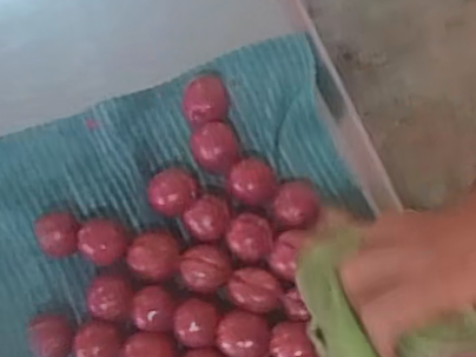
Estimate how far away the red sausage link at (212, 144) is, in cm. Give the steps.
Endpoints: (216, 121), (216, 174)
True size ≈ 3.9 cm
Apparent size = 174 - 121 = 53 px
Focal length ≈ 730 px
Depth = focal length · true size / apparent size = 730 · 3.9 / 53 = 53.7 cm
